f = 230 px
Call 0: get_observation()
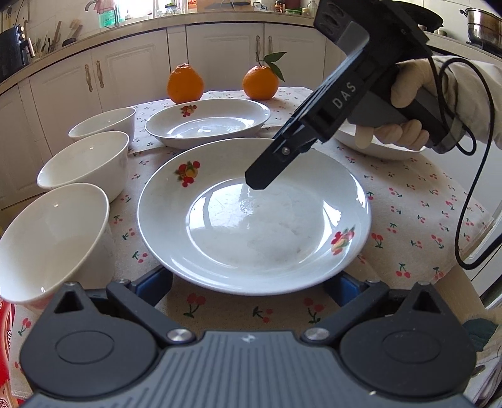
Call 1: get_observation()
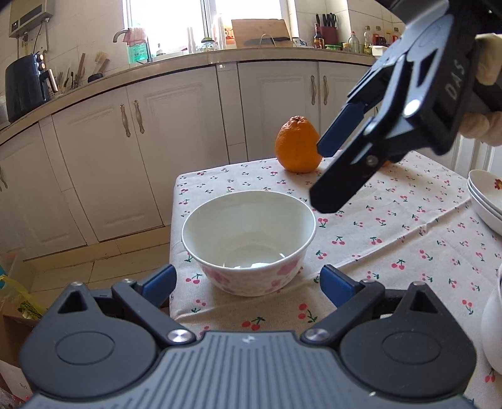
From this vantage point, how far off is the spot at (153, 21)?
Approx. 102.0 centimetres.
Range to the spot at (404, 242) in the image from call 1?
Approx. 21.8 centimetres.
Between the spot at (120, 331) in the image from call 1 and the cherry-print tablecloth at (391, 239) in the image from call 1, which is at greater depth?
The cherry-print tablecloth at (391, 239) in the image from call 1.
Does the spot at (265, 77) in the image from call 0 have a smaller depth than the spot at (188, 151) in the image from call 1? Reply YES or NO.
YES.
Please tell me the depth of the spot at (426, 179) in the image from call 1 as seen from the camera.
Approx. 34.0 centimetres.
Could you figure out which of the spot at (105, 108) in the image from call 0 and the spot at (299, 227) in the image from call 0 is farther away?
The spot at (105, 108) in the image from call 0.
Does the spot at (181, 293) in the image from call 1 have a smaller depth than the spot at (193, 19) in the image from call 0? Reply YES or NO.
YES.
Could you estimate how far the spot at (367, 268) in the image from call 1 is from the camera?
Approx. 19.8 centimetres.
